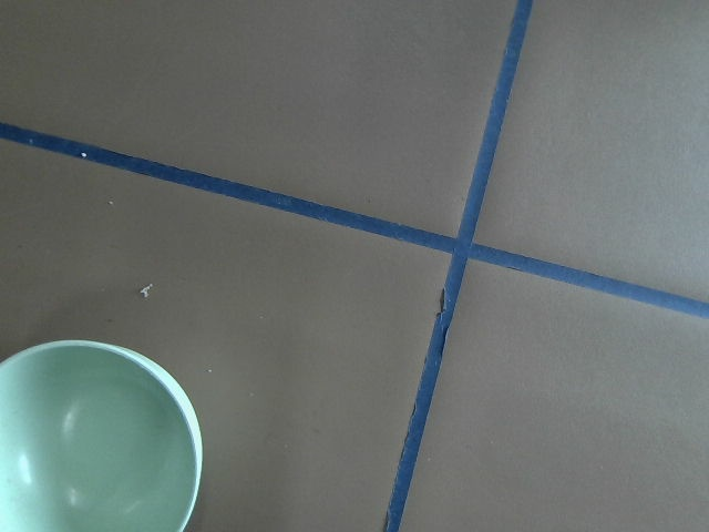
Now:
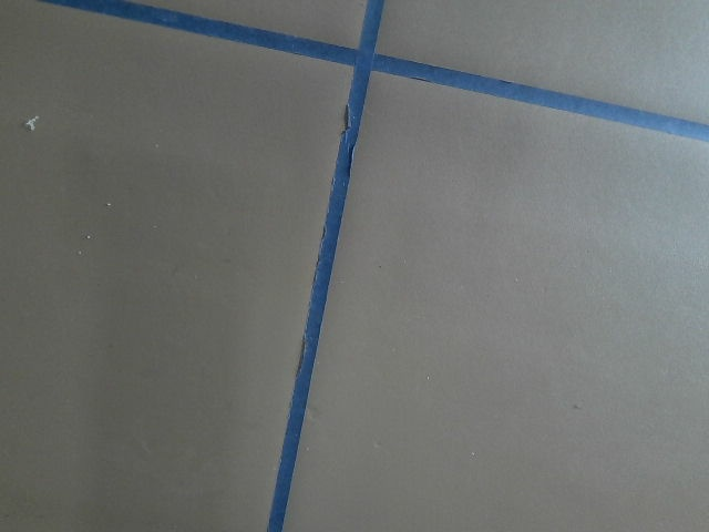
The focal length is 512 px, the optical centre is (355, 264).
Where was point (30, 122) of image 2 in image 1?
[144, 290]
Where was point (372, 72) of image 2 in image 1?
[469, 260]
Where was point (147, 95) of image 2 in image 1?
[257, 271]
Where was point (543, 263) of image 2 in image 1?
[628, 450]
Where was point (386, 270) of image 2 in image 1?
[472, 450]
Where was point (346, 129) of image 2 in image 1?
[441, 311]
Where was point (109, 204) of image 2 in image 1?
[209, 371]
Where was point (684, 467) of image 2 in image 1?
out of view
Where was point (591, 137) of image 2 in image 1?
[676, 331]
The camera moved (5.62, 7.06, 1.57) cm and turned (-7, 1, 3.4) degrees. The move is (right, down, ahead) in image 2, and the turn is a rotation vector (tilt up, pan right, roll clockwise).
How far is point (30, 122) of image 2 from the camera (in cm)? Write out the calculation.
In image 1: (144, 290)
Lens distortion: small
With the camera's turn undone = (144, 290) rotated by (7, -1, -3.4) degrees = (134, 240)
Disparity in y = 240 - 122 = 118 px
Pixels from centre = 240 - 264 = -24 px
Depth = (focal length * move down - pixels from centre * move ahead) / disparity = (512 * 7.06 - (-24) * 1.57) / 118 = (3614.72 - (-37.68)) / 118 = 3652.4 / 118 = 31.0 cm
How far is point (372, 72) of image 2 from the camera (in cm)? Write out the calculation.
In image 1: (469, 260)
Lens distortion: small
With the camera's turn undone = (469, 260) rotated by (7, -1, -3.4) degrees = (458, 191)
Disparity in y = 191 - 72 = 119 px
Pixels from centre = 191 - 264 = -73 px
Depth = (focal length * move down - pixels from centre * move ahead) / disparity = (512 * 7.06 - (-73) * 1.57) / 119 = (3614.72 - (-114.61)) / 119 = 3729.33 / 119 = 31.3 cm
